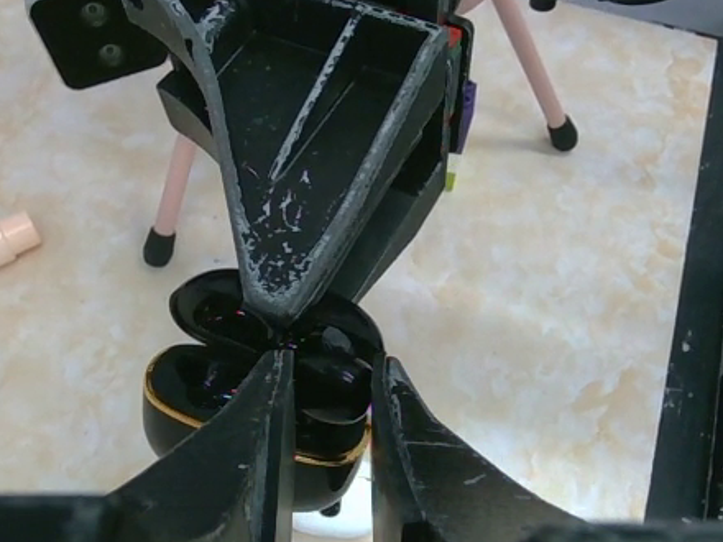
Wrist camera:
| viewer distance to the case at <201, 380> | 159 mm |
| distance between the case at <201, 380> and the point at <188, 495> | 84 mm |
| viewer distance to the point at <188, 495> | 77 mm |
